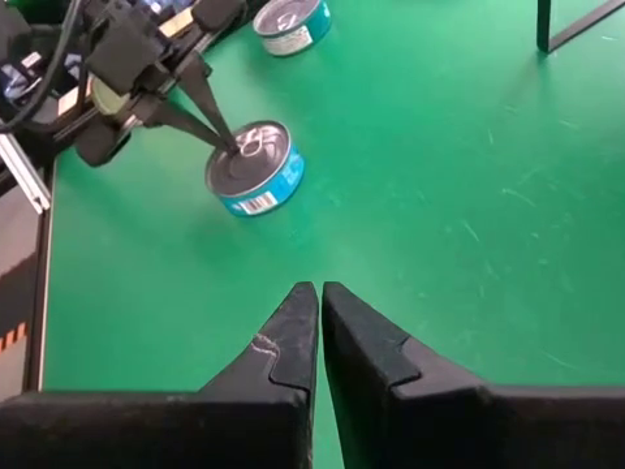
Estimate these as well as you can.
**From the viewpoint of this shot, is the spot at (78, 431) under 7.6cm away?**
Yes

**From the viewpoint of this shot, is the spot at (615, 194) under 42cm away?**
Yes

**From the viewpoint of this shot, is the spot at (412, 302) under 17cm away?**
No

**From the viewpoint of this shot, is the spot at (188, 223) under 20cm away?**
No

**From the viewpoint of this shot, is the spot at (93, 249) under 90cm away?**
Yes

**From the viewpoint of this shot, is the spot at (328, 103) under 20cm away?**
No

